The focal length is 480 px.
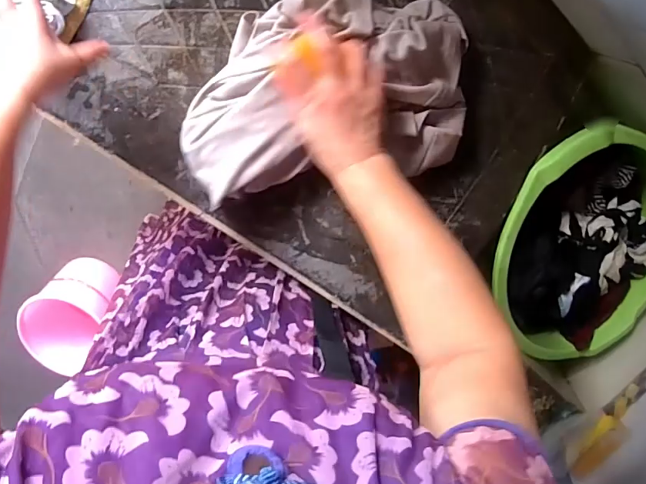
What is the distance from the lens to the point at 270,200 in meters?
0.556

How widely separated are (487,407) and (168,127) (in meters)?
0.424

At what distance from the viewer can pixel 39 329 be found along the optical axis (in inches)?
45.57

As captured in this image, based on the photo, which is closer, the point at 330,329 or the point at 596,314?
the point at 330,329

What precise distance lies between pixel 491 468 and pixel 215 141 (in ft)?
1.292

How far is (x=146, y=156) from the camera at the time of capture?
508 mm

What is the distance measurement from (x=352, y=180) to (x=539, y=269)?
1.232ft

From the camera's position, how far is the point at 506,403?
1.013ft

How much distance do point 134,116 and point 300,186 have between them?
20.7 cm

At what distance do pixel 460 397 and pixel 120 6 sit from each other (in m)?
0.502

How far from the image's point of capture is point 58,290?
3.847ft

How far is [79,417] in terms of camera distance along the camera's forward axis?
0.711ft

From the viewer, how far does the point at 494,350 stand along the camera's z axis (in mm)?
361

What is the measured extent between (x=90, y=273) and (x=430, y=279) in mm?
1156

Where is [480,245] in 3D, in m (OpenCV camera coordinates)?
(0.216, 0.004, 0.623)

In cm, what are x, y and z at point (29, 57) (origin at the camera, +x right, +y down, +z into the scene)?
(-23.6, -15.9, 31.9)

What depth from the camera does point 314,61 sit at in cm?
42.8

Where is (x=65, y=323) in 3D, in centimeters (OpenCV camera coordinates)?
(-70.7, 23.1, 116.8)

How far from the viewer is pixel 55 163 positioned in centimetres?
125.4
